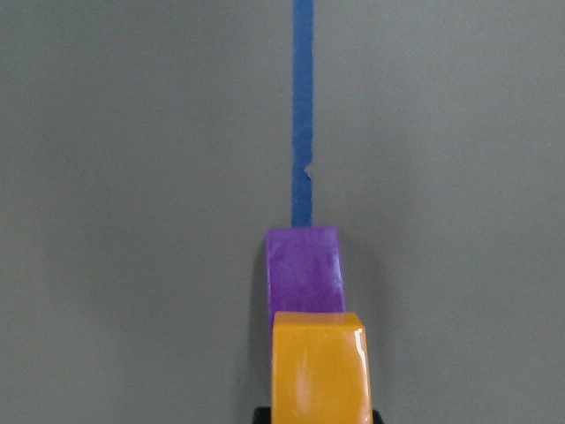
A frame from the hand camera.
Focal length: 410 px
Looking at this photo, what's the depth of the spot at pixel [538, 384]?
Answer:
19.6 centimetres
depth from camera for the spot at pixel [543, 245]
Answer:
19.5 centimetres
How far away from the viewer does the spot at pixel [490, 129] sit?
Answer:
19.6 centimetres
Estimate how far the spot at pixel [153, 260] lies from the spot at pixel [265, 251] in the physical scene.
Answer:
5.6 centimetres
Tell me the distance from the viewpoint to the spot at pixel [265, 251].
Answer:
20.0 centimetres
